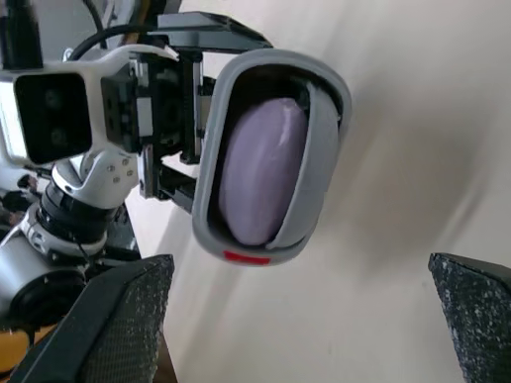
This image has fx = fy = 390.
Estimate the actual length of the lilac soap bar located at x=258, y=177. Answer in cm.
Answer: about 4.7 centimetres
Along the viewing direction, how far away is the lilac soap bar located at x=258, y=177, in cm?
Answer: about 11.8 centimetres
